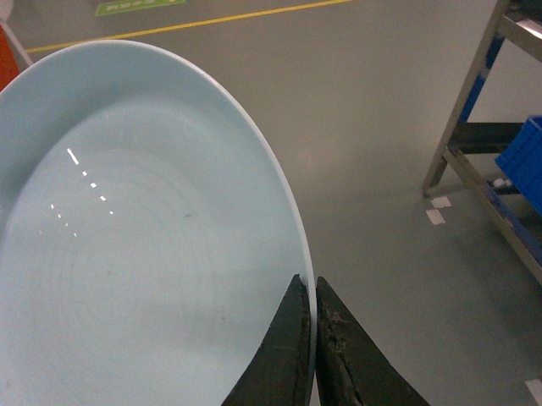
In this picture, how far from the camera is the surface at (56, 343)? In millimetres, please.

138 mm

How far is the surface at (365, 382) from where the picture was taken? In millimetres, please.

63 mm

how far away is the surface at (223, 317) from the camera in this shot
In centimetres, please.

11.6 cm

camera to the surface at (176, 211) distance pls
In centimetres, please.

12.8 cm

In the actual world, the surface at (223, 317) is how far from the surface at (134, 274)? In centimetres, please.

4.2 cm

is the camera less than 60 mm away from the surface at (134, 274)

No

